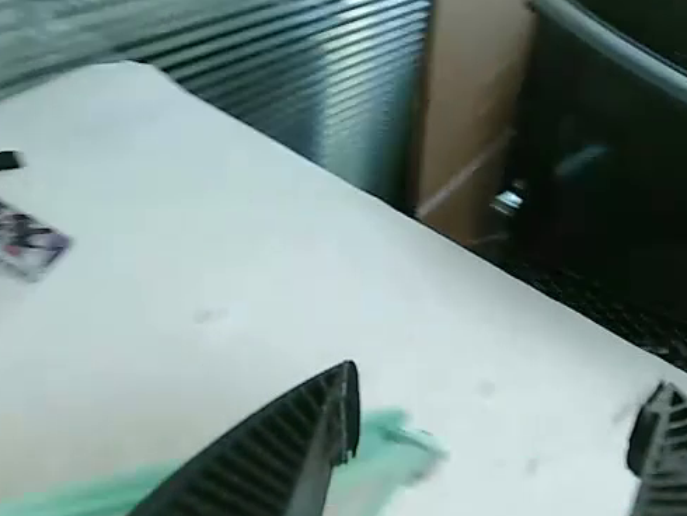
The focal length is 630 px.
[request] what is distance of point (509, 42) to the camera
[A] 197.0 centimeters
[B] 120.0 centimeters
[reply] B
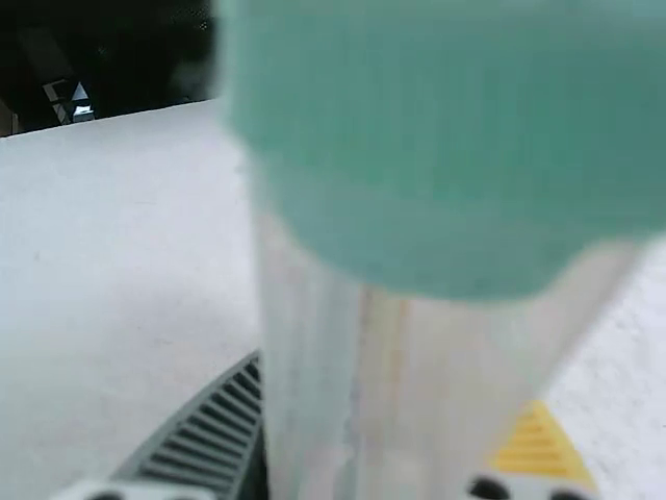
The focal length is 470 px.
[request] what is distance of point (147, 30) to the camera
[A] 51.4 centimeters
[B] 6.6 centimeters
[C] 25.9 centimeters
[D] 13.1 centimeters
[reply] A
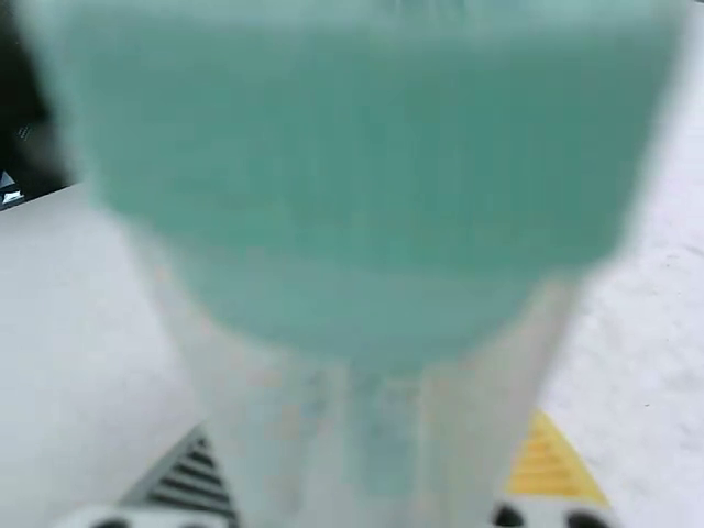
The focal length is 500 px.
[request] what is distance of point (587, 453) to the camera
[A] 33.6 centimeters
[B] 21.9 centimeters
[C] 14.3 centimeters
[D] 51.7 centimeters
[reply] B
